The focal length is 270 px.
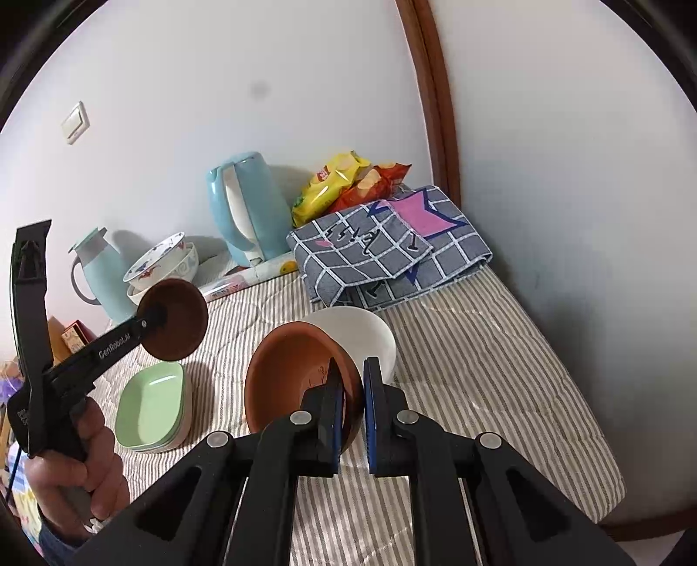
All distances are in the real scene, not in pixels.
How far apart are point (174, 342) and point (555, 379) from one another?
383 millimetres

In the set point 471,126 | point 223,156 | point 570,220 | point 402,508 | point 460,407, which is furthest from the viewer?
point 223,156

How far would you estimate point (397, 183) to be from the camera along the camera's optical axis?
0.454 metres

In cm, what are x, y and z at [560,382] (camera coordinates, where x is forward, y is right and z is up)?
(22.2, 22.9, -9.3)

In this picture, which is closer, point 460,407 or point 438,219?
point 460,407

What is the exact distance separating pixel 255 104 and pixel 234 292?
38.6cm

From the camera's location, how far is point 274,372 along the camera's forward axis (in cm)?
13.3

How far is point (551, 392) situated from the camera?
0.217 meters

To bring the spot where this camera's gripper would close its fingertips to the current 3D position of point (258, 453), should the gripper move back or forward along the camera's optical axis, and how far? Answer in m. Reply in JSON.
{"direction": "back", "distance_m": 0.070}

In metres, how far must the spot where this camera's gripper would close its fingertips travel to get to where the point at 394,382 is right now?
0.165

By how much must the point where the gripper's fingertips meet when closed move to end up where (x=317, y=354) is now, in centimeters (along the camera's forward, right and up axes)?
(0.7, -2.0, 0.7)

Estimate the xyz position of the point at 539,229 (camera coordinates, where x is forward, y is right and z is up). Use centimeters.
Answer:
(35.7, 30.7, 11.4)

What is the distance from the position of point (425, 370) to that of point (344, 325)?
0.103m

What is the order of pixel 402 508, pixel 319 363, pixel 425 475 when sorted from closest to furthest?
pixel 425 475 → pixel 319 363 → pixel 402 508

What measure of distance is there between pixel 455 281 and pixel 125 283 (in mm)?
702

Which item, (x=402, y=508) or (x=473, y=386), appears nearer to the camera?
(x=402, y=508)

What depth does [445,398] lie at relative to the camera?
0.823 feet

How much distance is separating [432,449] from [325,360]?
0.273 ft

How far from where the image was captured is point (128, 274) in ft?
1.473

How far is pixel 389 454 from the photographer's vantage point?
0.066m

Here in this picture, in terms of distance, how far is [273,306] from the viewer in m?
0.410

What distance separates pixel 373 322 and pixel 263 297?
23.5cm

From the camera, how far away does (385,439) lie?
0.234 ft

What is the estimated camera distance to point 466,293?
342 mm

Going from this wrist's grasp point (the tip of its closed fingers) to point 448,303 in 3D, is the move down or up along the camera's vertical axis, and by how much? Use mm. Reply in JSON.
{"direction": "up", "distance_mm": 29}

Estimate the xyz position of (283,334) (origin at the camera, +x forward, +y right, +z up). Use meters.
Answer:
(0.129, -0.035, -0.018)

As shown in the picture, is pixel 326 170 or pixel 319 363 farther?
pixel 326 170
